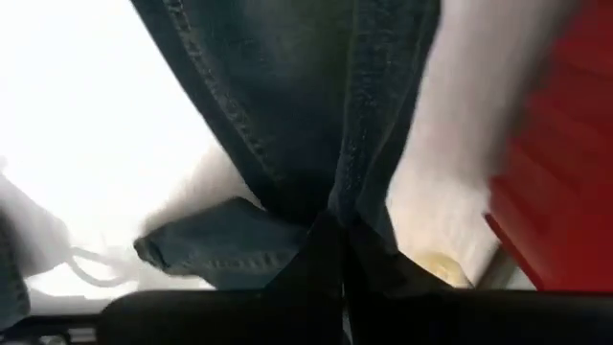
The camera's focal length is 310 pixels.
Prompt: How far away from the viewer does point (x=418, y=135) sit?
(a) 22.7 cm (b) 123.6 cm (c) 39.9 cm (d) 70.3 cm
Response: (a) 22.7 cm

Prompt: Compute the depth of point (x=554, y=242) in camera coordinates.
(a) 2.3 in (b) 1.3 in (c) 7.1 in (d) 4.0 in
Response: (c) 7.1 in

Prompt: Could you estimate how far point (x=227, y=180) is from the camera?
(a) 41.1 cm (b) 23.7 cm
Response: (b) 23.7 cm

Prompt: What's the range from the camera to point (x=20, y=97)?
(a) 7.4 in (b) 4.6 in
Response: (a) 7.4 in

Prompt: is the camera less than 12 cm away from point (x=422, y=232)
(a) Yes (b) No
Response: (b) No

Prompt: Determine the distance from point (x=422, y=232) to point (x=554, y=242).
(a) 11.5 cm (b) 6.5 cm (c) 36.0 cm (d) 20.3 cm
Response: (a) 11.5 cm

